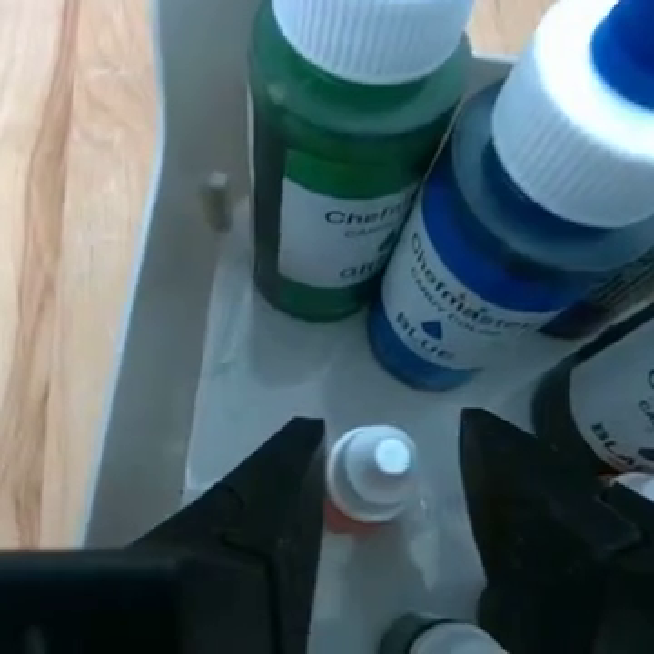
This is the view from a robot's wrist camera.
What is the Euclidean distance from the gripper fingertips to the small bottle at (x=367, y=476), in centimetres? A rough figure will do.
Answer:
1 cm
